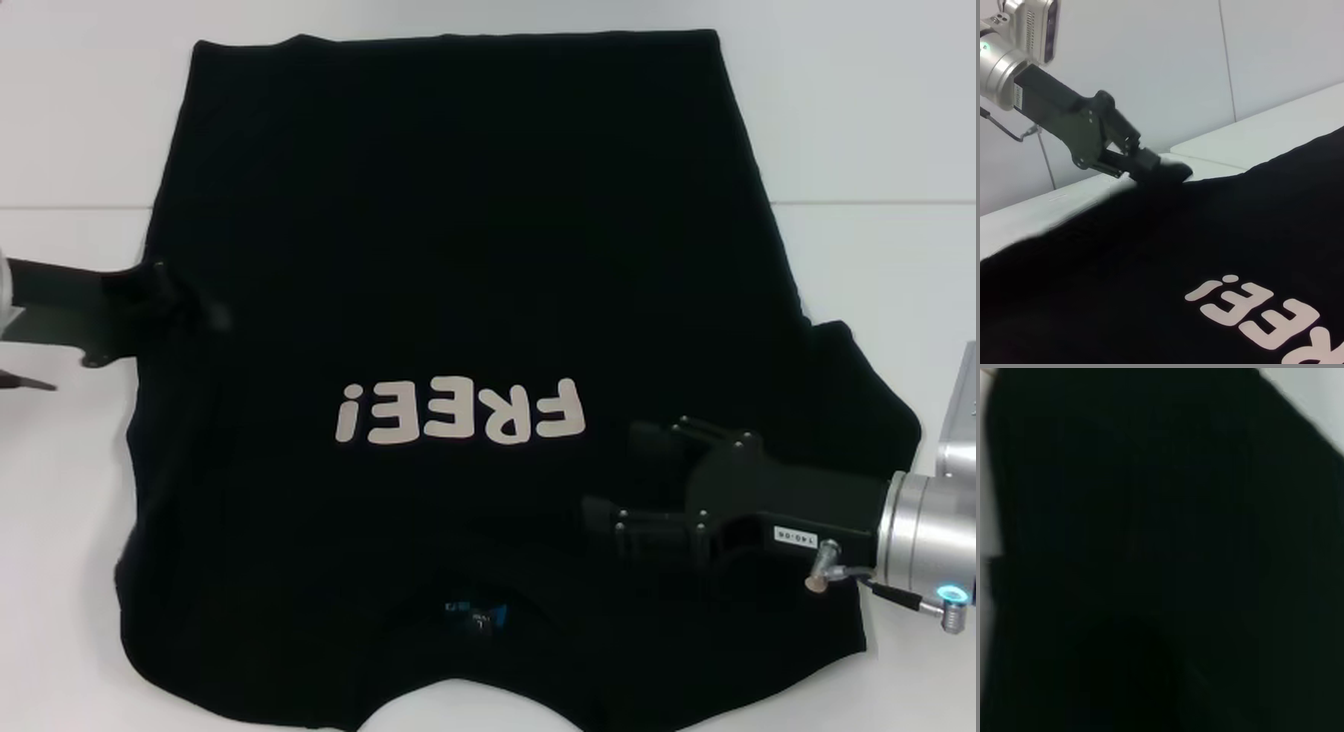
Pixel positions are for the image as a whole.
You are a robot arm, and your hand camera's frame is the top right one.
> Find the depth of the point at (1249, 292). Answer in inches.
It's 14.6in away.
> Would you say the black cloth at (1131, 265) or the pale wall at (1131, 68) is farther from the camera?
The pale wall is farther.
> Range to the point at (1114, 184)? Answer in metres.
Estimated at 0.719m.
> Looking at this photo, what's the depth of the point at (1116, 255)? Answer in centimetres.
The depth is 47.6cm.
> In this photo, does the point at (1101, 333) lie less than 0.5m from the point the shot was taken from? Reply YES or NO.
YES
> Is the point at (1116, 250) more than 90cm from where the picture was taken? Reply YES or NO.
NO
